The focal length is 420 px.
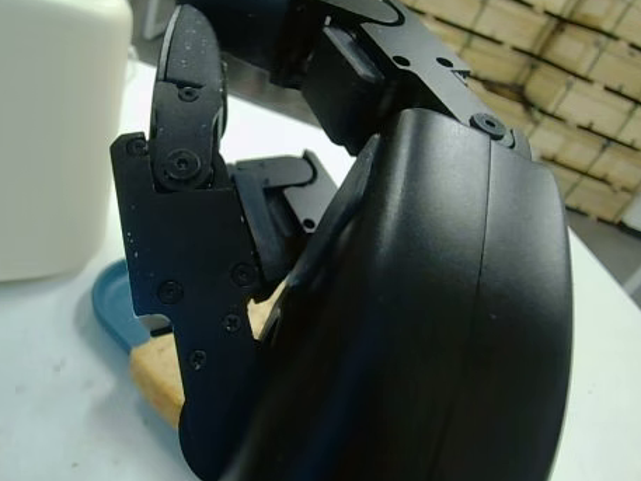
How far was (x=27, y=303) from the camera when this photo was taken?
0.736 ft

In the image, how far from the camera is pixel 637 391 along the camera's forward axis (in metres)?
0.423

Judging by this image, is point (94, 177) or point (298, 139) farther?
point (298, 139)

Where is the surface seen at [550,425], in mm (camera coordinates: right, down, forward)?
(29, 23, 58)

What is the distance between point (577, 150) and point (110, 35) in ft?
10.463

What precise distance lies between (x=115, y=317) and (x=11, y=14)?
162 mm

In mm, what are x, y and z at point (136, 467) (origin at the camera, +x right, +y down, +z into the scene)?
(-85, 104, 194)

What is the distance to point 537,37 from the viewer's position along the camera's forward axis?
2655 millimetres

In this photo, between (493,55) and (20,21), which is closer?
(20,21)

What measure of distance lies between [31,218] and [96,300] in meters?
0.059

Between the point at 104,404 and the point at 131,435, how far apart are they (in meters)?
0.021

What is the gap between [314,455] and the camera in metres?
0.054

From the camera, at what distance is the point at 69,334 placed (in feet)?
0.732

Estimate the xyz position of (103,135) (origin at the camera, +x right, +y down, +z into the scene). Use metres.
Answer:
(-0.113, -0.055, 0.207)

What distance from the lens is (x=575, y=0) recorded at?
256.5 cm

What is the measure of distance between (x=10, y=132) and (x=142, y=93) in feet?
1.152

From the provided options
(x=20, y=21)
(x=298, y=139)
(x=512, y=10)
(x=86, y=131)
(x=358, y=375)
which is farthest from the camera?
(x=512, y=10)

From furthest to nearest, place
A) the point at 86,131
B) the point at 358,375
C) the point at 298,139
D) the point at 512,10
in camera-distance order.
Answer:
the point at 512,10
the point at 298,139
the point at 86,131
the point at 358,375

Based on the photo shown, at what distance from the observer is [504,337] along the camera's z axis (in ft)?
0.192

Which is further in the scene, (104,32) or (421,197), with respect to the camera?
(104,32)

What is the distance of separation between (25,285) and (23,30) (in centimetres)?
14.7

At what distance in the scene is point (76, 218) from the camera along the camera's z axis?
224 mm

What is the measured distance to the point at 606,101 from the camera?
262.1 cm
